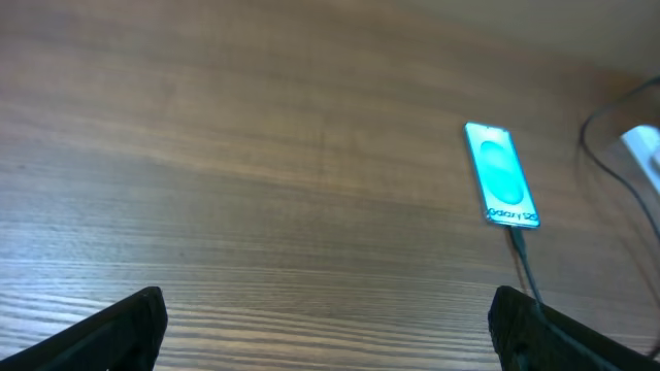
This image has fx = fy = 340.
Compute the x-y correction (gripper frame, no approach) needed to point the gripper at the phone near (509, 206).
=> It's 0.205 m right and 0.116 m down in the gripper's frame.
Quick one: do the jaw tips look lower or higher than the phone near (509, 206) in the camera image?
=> In the camera image, the jaw tips appear lower than the phone near (509, 206).
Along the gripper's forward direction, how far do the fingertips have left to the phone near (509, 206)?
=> I'd say 0.261 m.
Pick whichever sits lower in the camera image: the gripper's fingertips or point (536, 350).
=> In the camera image, point (536, 350) appears lower than the gripper's fingertips.
